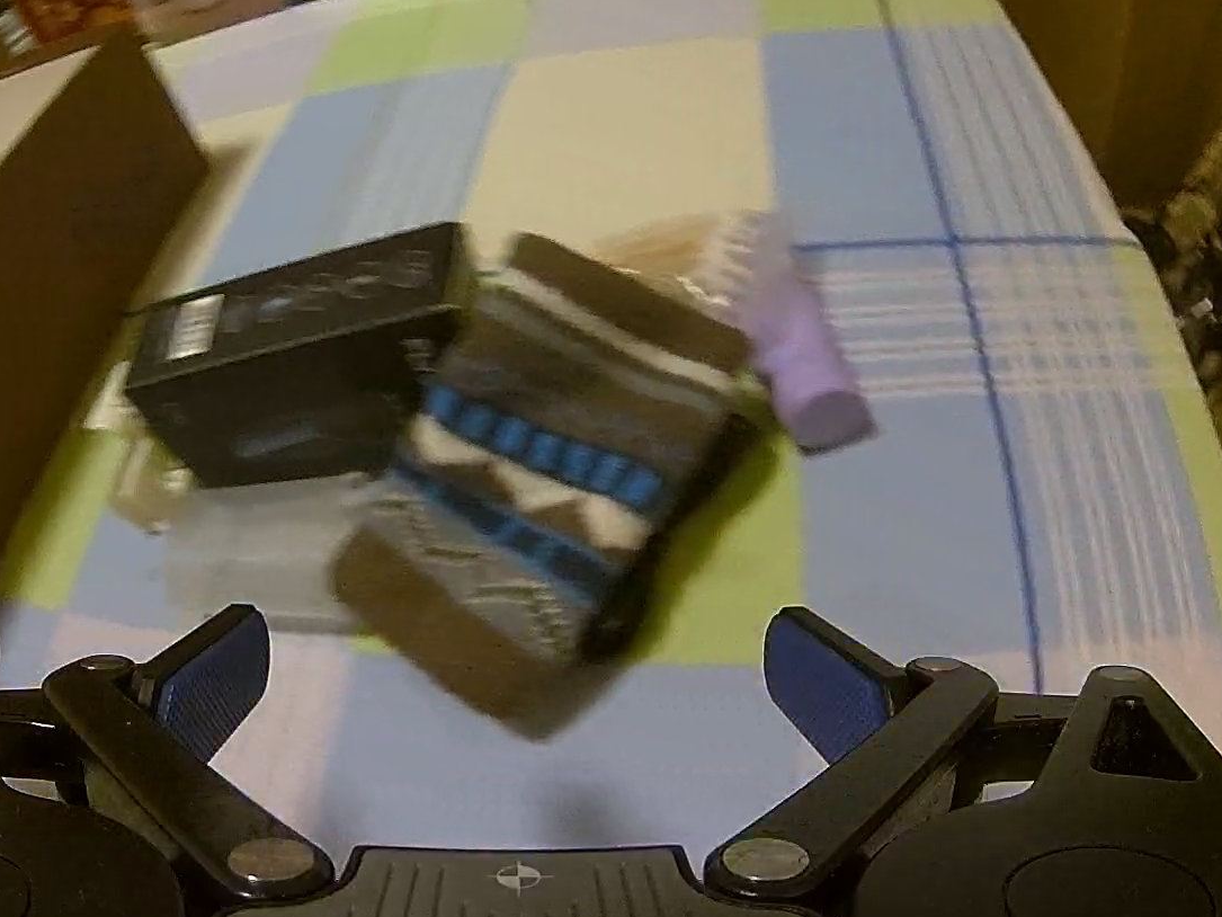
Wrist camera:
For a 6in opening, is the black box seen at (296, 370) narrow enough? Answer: yes
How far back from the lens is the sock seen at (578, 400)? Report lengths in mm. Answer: The camera is 263mm from the sock seen at (578, 400).
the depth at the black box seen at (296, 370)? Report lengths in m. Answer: I'd estimate 0.271m.
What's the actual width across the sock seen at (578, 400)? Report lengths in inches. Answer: 3.2in or so.
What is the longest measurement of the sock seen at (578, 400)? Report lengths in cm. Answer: That's around 13.6cm.
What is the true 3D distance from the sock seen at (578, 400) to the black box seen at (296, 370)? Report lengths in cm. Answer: approx 9.2cm
